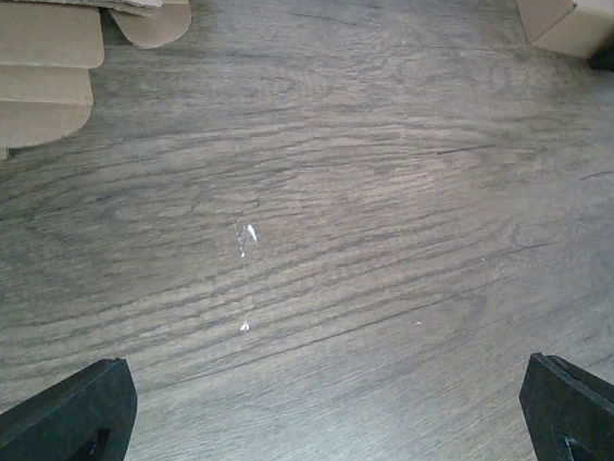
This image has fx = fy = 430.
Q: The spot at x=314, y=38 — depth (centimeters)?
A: It's 36.4 centimeters away.
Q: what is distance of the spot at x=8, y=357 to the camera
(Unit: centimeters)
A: It's roughly 22.7 centimeters from the lens.
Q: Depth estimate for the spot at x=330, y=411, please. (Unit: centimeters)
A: That's 27.9 centimeters.
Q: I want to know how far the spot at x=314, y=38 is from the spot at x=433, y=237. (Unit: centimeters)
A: I get 19.7 centimeters.
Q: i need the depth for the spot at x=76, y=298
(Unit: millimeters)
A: Estimated at 246 millimeters.
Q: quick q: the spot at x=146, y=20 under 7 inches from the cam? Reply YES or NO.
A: NO
